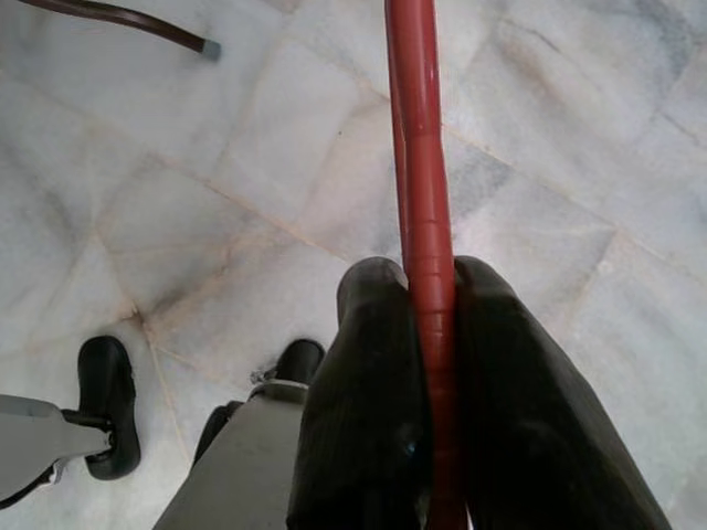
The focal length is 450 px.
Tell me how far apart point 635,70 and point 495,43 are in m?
0.221

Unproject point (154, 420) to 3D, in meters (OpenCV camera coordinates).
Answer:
(-0.280, 0.220, 0.623)

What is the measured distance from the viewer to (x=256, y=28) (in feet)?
2.176

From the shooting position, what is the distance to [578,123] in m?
0.672

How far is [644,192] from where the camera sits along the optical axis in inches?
26.37

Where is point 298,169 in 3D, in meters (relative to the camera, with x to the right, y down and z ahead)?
(-0.081, -0.136, 0.652)

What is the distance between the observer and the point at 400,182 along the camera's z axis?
8.4 cm

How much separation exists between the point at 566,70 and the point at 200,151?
0.564 m

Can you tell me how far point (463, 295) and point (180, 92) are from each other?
69.1 centimetres

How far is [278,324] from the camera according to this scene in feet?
2.087

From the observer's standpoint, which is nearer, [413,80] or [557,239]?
[413,80]

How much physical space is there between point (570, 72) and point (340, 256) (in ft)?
1.477

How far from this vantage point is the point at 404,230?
0.269 feet

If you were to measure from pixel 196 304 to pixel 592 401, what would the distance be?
632 millimetres

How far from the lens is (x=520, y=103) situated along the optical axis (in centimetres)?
67.0

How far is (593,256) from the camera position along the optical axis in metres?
0.661

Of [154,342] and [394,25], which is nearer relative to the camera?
[394,25]

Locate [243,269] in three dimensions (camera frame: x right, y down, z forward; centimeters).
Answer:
(-15.9, 1.0, 64.1)

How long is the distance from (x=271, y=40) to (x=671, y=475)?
864mm

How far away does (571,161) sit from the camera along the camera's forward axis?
2.192ft

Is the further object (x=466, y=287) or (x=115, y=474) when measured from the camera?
(x=115, y=474)
